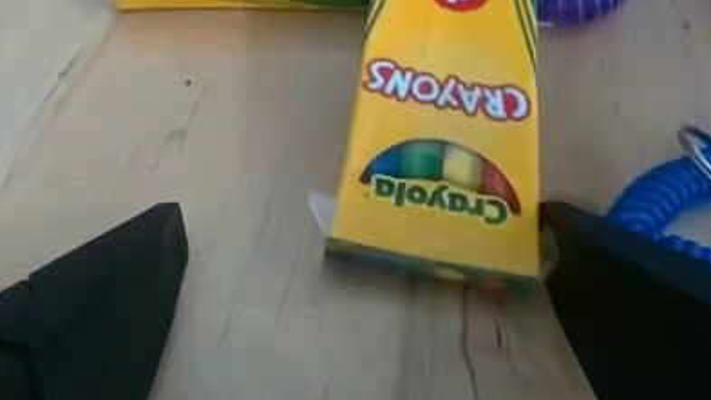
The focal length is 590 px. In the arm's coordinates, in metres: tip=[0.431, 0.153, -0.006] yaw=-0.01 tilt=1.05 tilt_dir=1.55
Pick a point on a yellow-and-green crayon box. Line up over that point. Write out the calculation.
Yellow-and-green crayon box: pixel (444, 85)
Spot straight below the gripper: (373, 220)
Gap right in the image ≈ 0.014 m
Gap up in the image ≈ 0.024 m
Image right, in the arm's axes = (cos(yaw), sin(yaw)) = (cos(-0.01), sin(-0.01)) = (1.000, -0.010)
Image up, in the arm's axes = (-sin(yaw), cos(yaw)) = (0.010, 1.000)
Move = gap right · image right + gap up · image up = 0.014 · (1.000, -0.010) + 0.024 · (0.010, 1.000) = (0.014, 0.024) m
Target = tip + move = (0.431, 0.153) + (0.014, 0.024) = (0.445, 0.177) m
Length of the move = √(0.014² + 0.024²) = 0.028 m
Lined up before moving (within 0.02 m)? 0.028 ≥ 0.02, so no
